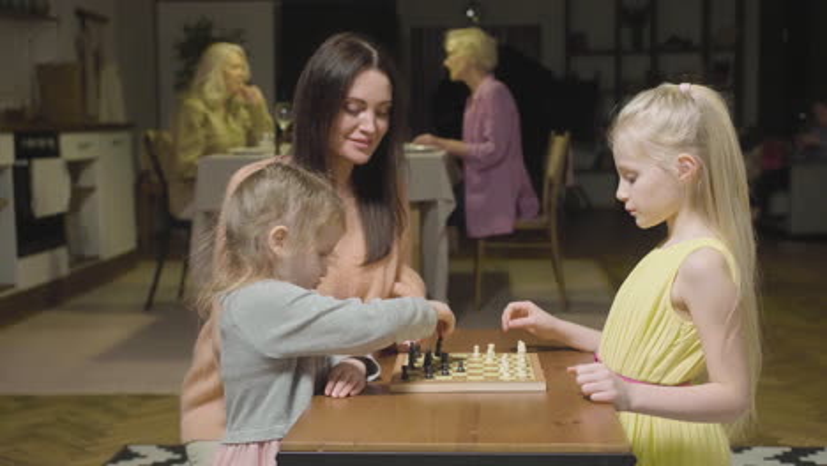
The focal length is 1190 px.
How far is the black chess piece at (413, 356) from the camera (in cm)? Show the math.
Edge pixels: (413, 343), (412, 371)
Real size ~ 3.8 cm
Size in pixels = sqrt((413 - 412)**2 + (371 - 343)**2) = 28 px
Depth = focal length * real size / size in pixels = 1190 * 3.8 / 28 = 161.5 cm
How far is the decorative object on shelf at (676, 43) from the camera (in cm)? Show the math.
Edge pixels: (661, 42), (693, 42)
Real size ~ 32.0 cm
Size in pixels = 693 - 661 = 32 px
Depth = focal length * real size / size in pixels = 1190 * 32.0 / 32 = 1190.0 cm
